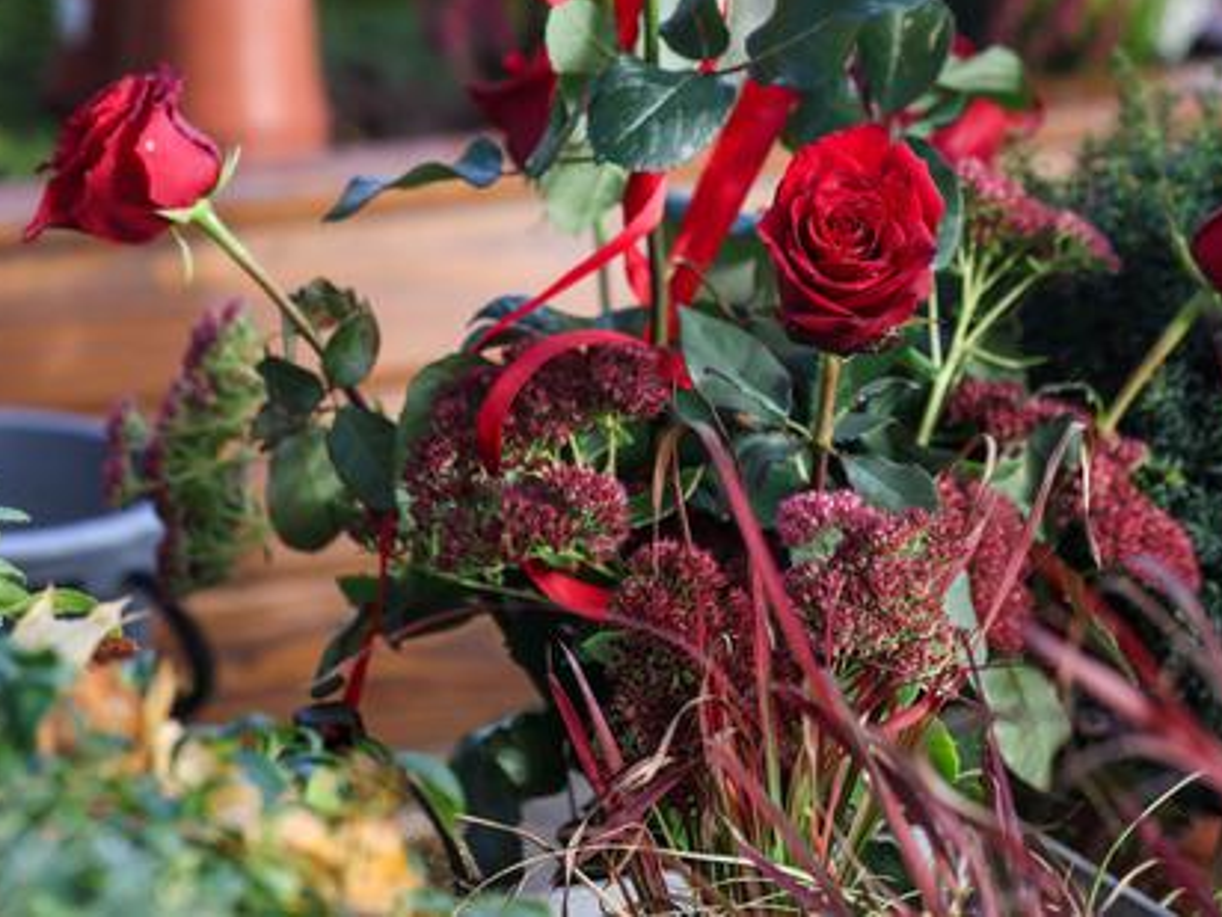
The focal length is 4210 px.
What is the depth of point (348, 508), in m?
1.355
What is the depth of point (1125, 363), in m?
1.456
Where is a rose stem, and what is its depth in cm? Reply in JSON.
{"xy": [654, 57], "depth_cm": 129.4}
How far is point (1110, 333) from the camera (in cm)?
146.0
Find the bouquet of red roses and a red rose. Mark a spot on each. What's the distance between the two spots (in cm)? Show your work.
Bouquet of red roses: at (754, 372), depth: about 130.3 cm
Red rose: at (852, 238), depth: about 122.7 cm
Gap across the image: about 5.1 cm
Depth gap = 130.3 - 122.7 = 7.6 cm
Straight-line distance = sqrt(gap across the image^2 + depth gap^2) = sqrt(5.1^2 + 7.6^2) = 9.2 cm
